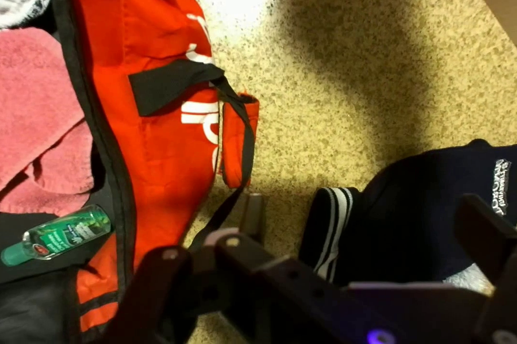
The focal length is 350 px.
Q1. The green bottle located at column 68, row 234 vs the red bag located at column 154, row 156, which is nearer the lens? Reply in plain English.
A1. The red bag is nearer.

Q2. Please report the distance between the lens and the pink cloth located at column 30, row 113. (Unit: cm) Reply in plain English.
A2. Maybe 32.5 centimeters.

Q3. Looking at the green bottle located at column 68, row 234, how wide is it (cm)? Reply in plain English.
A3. I'd say 3.9 centimeters.

